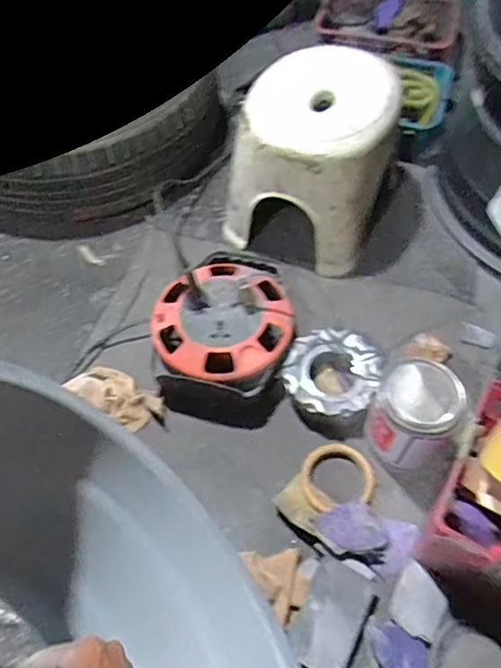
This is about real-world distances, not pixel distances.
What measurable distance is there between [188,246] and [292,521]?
1.600 ft

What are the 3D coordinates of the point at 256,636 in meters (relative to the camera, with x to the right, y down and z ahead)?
(0.006, 0.289, 0.509)

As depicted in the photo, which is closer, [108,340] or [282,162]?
[282,162]

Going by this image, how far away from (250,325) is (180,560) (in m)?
0.316

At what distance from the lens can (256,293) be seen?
0.743m

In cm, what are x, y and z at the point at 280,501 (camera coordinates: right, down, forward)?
(3.8, 21.2, 67.3)

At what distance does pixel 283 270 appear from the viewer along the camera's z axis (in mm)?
849

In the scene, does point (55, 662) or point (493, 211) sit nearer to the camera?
point (55, 662)

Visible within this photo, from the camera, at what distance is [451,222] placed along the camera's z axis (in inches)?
35.77

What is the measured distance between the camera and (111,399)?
0.747m

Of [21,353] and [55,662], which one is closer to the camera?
[55,662]

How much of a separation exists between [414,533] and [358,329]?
0.985 ft

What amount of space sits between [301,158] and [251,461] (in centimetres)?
42.1

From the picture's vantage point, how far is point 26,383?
0.460 meters

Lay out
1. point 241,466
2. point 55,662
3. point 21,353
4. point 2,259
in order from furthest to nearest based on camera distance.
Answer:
point 2,259 → point 21,353 → point 241,466 → point 55,662

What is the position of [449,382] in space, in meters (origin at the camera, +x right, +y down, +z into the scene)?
(0.233, 0.057, 0.623)

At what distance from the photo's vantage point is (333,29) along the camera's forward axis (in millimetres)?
1155

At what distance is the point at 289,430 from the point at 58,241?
1.734 ft

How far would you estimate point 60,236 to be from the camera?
0.933 metres

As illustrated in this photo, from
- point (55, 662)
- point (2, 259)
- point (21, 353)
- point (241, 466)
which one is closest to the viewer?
point (55, 662)

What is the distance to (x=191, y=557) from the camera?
1.770ft

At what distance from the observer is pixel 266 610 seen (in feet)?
1.747

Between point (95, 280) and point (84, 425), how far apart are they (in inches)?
16.85
